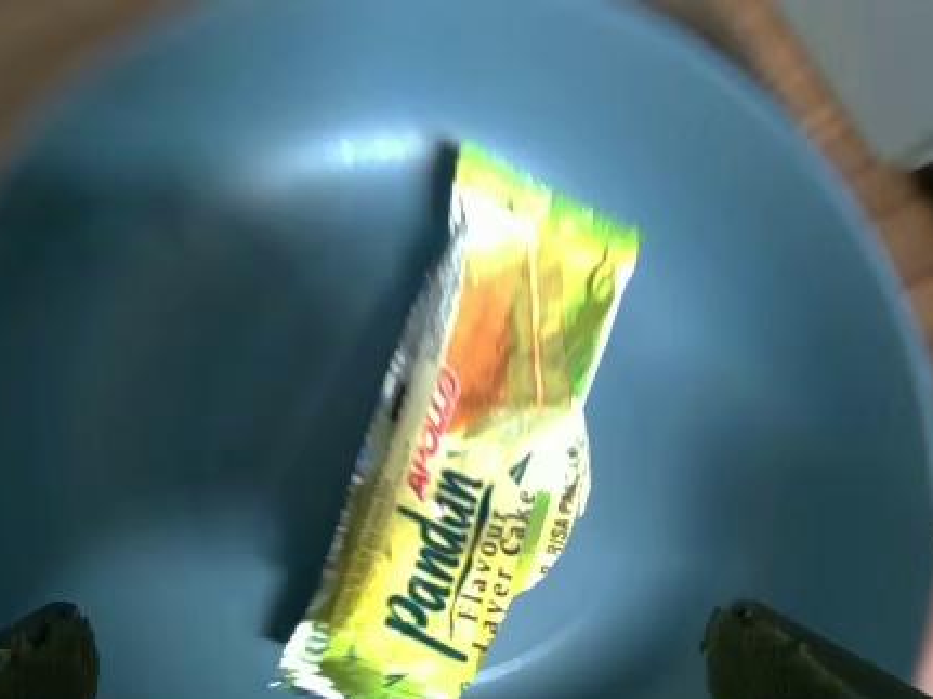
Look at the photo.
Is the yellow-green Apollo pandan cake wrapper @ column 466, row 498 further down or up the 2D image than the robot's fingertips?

In the 2D image, the yellow-green Apollo pandan cake wrapper @ column 466, row 498 appears further up.

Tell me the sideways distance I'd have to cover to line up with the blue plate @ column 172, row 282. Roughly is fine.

Left by 2 inches.

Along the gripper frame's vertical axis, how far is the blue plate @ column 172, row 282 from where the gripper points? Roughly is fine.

Up by 1 inch.

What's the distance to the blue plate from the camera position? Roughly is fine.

6 inches.

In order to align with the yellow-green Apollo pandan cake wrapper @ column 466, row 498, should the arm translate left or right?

Right.

